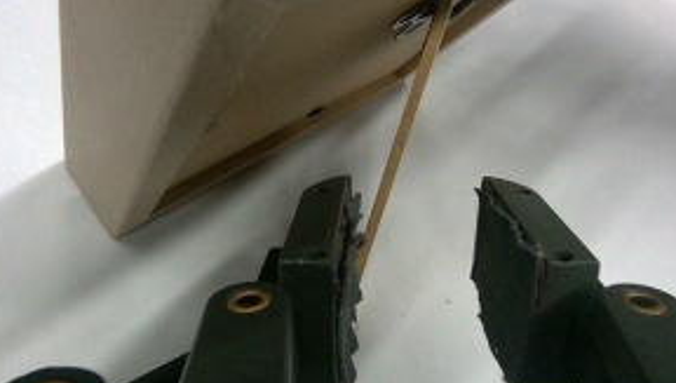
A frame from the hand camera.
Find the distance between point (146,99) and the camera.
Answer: 0.072 m.
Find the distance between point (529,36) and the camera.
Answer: 0.238 m.
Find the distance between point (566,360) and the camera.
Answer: 0.068 m.
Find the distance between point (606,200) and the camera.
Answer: 0.188 m.
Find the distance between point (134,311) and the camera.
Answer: 0.132 m.
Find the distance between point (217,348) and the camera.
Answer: 0.061 m.
